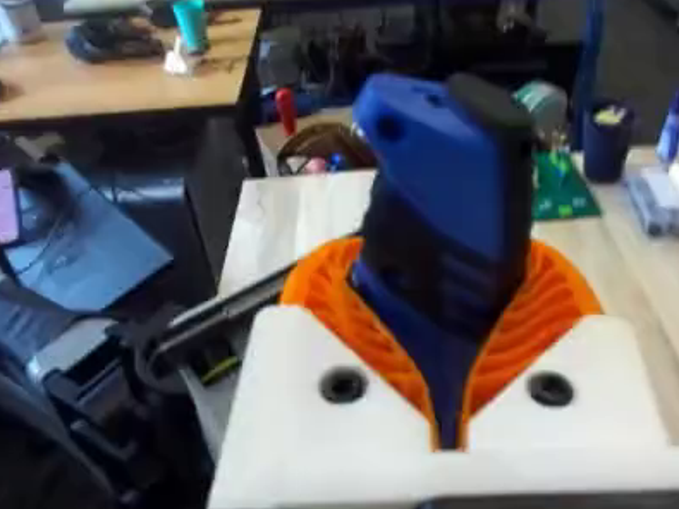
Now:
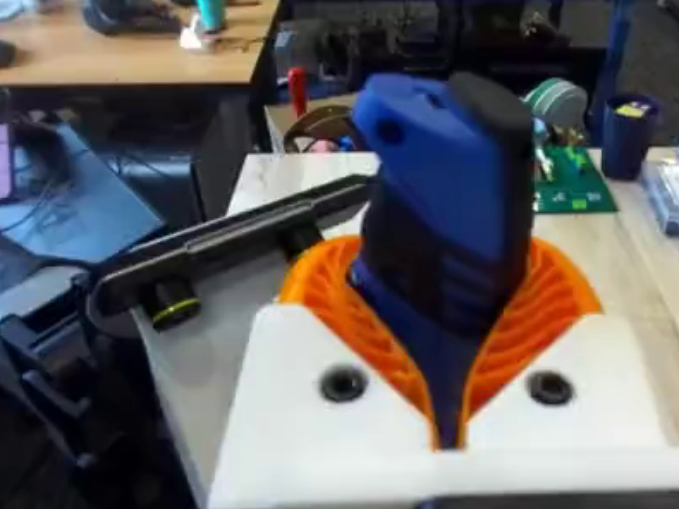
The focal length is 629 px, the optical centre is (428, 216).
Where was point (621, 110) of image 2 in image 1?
[599, 117]
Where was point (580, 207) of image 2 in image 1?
[566, 213]
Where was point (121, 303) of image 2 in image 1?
[172, 366]
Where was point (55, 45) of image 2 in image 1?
[42, 77]
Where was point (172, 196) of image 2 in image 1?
[169, 224]
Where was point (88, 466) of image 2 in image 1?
[132, 502]
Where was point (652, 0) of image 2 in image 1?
out of view
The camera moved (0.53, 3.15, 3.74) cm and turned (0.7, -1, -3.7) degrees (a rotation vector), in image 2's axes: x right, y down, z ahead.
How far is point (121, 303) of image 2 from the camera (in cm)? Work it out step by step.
Same point in image 1: (172, 366)
Lens distortion: small
With the camera's turn undone = (172, 366) rotated by (-0.7, 1, 3.7) degrees = (175, 357)
Parallax in x = 175 - 121 = 54 px
Pixels from centre = 175 - 428 = -253 px
Depth = (focal length * move right - pixels from centre * move ahead) / parallax = (629 * 0.53 - (-253) * 3.74) / 54 = (333.37 - (-946.22)) / 54 = 1279.59 / 54 = 23.7 cm
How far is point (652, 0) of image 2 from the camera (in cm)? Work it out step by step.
Same point in image 1: out of view, so can't triangulate
Depth ≈ 421.6 cm
